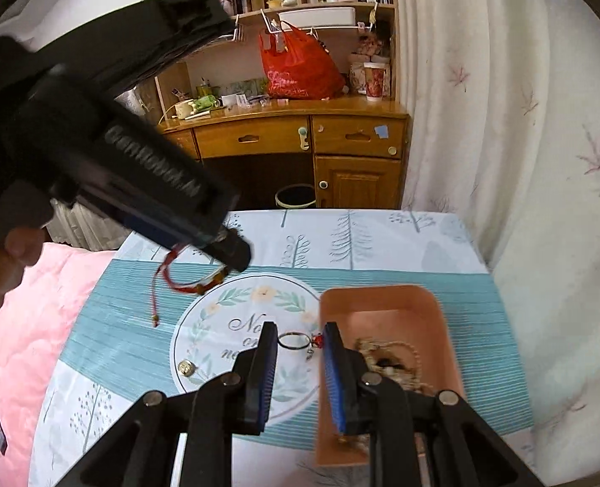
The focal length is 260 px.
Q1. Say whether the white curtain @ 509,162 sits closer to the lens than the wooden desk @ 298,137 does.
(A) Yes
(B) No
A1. A

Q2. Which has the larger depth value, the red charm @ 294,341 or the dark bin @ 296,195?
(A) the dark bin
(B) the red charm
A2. A

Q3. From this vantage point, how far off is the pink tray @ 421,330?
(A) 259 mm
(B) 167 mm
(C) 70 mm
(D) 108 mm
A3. A

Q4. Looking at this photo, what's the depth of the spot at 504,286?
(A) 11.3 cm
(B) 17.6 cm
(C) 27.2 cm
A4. C

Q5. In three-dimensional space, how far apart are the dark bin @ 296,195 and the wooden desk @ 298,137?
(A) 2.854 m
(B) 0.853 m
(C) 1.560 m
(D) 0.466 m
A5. D

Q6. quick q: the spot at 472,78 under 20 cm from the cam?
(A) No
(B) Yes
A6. A

